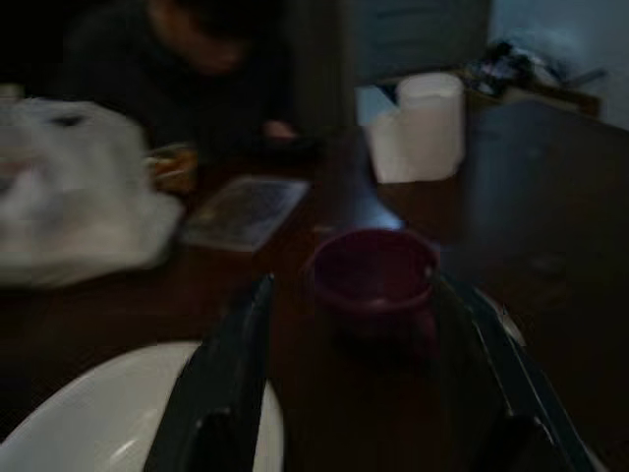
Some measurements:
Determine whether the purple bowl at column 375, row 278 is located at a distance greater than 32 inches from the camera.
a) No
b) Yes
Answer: a
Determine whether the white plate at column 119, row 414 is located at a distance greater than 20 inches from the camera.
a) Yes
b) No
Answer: b
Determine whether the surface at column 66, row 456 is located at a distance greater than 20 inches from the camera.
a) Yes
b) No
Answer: b
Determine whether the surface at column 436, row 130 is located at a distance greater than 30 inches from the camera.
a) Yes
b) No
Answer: b
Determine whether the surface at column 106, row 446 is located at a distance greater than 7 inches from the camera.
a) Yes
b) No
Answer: a
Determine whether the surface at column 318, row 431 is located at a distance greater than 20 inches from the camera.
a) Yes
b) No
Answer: b
